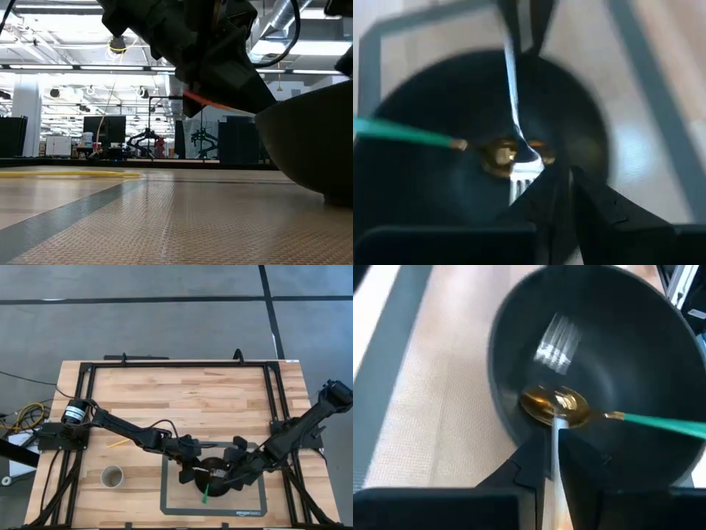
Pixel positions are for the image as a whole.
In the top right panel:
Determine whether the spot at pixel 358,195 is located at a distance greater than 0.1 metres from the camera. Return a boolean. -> True
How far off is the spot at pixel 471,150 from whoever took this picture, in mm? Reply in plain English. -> The camera is separated from the spot at pixel 471,150 by 193 millimetres.
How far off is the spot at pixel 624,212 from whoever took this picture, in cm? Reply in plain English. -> The range from the camera to the spot at pixel 624,212 is 6.2 centimetres.
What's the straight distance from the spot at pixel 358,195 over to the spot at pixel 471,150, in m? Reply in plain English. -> Taking depth into account, the spot at pixel 358,195 and the spot at pixel 471,150 are 0.077 metres apart.
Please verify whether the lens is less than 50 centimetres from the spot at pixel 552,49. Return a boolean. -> True
